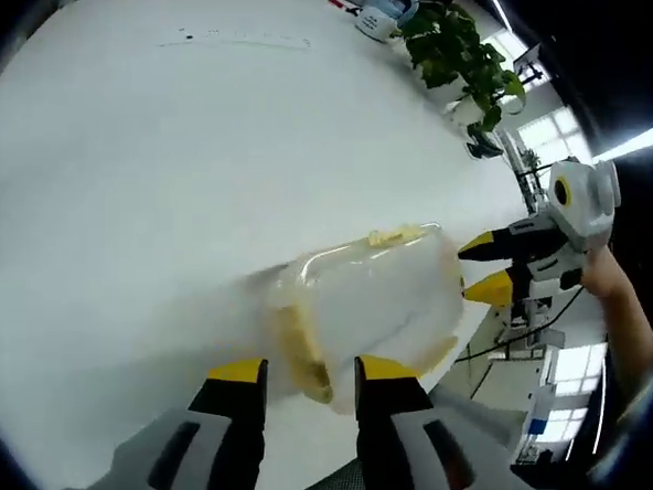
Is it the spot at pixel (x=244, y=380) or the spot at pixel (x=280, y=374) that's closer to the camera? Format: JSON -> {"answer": "spot at pixel (x=244, y=380)"}
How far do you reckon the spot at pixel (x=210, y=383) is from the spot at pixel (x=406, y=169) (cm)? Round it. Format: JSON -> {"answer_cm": 34}
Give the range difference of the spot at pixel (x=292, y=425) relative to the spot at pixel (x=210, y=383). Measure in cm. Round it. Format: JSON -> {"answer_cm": 9}
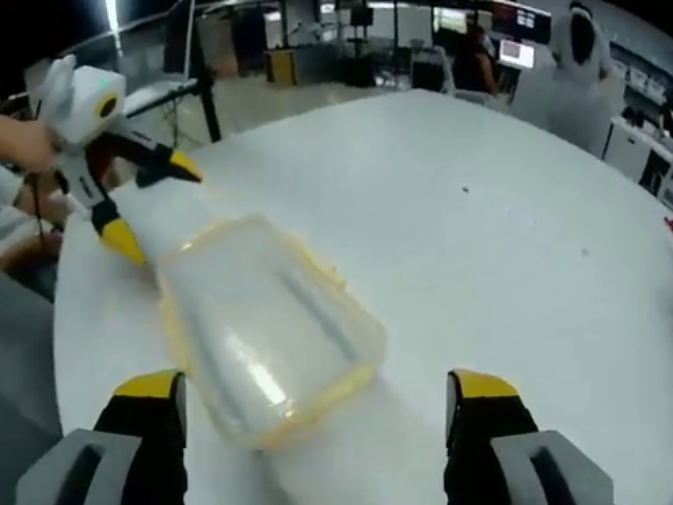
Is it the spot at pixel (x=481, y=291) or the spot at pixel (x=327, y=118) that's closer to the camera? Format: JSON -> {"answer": "spot at pixel (x=481, y=291)"}
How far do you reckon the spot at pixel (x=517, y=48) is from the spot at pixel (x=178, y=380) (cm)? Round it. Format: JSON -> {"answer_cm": 357}
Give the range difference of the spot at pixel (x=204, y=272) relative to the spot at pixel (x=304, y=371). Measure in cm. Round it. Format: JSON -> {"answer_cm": 8}
